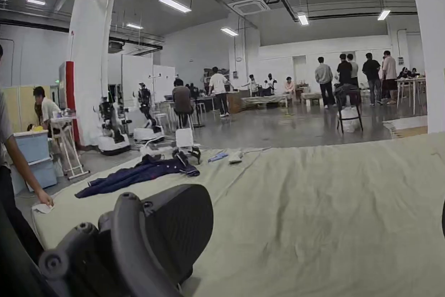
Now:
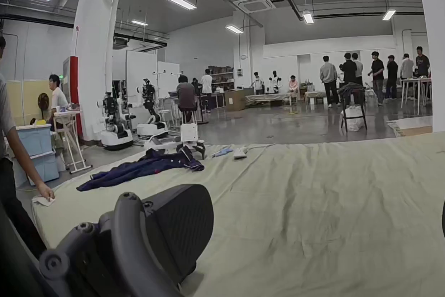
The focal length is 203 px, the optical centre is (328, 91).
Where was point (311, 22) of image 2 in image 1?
[306, 23]
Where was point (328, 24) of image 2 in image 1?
[322, 25]
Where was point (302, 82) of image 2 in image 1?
[298, 83]
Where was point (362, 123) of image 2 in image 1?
[357, 124]
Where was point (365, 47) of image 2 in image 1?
[361, 47]
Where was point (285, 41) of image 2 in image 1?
[280, 43]
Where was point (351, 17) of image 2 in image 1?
[346, 18]
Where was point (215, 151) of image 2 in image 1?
[211, 156]
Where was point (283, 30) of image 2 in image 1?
[278, 32]
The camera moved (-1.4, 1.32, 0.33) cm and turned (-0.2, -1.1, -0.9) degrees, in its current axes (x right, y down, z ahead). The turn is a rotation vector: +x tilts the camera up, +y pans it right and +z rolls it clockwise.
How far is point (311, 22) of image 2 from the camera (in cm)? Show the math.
Same point in image 1: (306, 23)
Lens distortion: small
With the camera's turn undone = (306, 23) rotated by (0.2, 1.1, 0.9) degrees = (311, 22)
Disparity in x = 311 - 311 = 0 px, too small to triangulate
Depth by eye ≈ 781.4 cm
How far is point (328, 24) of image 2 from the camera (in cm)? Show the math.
Same point in image 1: (322, 25)
Lens distortion: small
With the camera's turn undone = (322, 25) rotated by (0.2, 1.1, 0.9) degrees = (327, 24)
Disparity in x = 327 - 328 = -1 px, too small to triangulate
Depth by eye ≈ 798.2 cm
